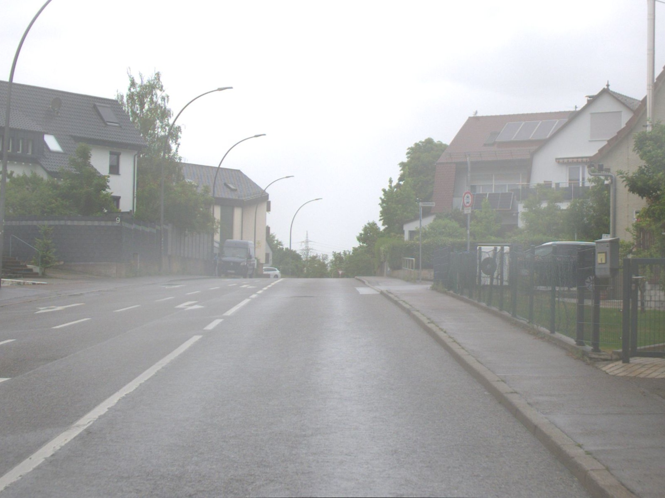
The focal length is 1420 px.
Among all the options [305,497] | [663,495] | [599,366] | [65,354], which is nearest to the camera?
[663,495]

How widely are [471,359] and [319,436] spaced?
580cm

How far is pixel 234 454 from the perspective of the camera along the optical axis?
9583mm

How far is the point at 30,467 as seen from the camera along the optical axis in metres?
9.20

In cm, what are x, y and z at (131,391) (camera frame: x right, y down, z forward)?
(-191, 135, 1359)

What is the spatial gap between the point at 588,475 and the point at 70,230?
57050mm

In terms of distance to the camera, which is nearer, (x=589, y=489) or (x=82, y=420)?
(x=589, y=489)

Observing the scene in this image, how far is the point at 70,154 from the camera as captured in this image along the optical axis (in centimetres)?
8002

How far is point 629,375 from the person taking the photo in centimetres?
1390

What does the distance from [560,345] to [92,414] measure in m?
7.15

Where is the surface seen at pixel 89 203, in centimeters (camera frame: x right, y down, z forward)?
(-1115, -207, 6557)

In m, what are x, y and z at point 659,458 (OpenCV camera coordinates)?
(2.02, 1.29, 8.79)

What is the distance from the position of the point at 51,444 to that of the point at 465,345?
27.9 feet

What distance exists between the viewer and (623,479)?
8042 millimetres

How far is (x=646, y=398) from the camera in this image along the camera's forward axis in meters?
11.9

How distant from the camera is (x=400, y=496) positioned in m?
8.13

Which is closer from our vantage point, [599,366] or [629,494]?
[629,494]

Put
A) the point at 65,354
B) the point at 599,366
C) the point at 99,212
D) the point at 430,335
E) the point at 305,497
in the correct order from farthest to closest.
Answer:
the point at 99,212, the point at 430,335, the point at 65,354, the point at 599,366, the point at 305,497

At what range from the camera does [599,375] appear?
45.6 feet

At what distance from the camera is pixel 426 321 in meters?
24.2

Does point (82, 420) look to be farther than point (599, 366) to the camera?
No

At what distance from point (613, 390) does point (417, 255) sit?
5642cm

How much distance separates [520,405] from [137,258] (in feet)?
176
